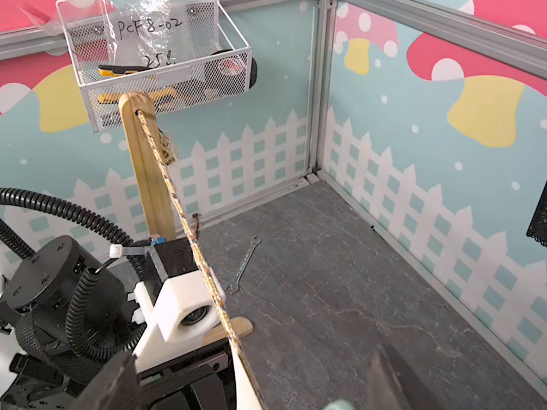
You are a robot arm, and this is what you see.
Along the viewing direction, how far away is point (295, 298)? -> 71.8 cm
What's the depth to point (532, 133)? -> 53.0 cm
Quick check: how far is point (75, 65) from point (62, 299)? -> 33.0 cm
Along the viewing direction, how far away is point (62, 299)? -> 27.6 cm
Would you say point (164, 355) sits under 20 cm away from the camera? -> no
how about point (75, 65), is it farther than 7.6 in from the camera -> yes
